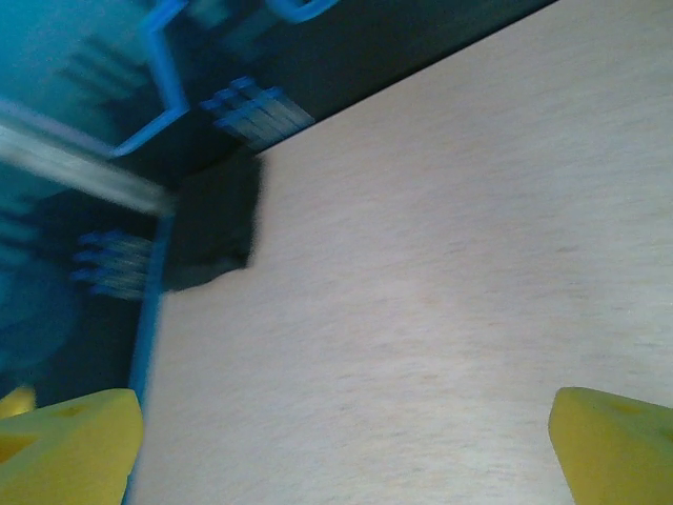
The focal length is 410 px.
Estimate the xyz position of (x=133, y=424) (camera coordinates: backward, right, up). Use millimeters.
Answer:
(-91, -46, -38)

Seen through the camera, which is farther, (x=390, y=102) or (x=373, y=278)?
(x=390, y=102)

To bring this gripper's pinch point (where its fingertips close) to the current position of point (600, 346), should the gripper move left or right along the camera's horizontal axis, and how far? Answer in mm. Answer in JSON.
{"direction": "right", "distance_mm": 213}

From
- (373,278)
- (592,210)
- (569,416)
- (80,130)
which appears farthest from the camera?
(80,130)

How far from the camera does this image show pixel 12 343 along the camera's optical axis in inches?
26.37

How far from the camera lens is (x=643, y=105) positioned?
1.189 feet

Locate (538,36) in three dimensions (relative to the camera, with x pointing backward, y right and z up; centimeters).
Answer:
(-44.6, 22.0, 24.1)

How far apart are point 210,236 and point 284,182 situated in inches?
5.89

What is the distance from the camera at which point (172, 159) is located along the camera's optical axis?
2.529ft

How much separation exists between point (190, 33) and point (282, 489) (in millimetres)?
570

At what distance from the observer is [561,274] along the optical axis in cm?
36.6

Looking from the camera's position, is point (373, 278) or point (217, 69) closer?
point (373, 278)

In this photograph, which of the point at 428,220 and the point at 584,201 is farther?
the point at 428,220

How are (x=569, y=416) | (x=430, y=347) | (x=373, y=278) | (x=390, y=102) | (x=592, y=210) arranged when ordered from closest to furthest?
(x=569, y=416)
(x=592, y=210)
(x=430, y=347)
(x=373, y=278)
(x=390, y=102)

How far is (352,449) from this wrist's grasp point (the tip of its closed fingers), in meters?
0.394

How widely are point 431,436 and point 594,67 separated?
39.3 cm

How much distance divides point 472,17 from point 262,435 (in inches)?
22.56

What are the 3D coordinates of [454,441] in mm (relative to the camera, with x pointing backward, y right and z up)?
(-382, 109, -172)

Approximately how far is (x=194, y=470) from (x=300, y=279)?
1.072 ft

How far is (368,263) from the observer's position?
19.94 inches

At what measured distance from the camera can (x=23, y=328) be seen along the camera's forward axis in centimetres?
68.6

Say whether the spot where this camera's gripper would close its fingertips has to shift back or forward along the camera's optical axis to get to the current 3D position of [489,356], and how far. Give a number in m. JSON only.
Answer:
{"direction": "forward", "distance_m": 0.292}

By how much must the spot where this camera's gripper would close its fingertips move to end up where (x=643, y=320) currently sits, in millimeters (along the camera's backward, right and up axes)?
(-227, 238, -15)

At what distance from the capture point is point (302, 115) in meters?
0.640

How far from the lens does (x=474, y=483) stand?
361 mm

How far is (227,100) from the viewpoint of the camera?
24.31 inches

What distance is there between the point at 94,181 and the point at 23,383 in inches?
15.03
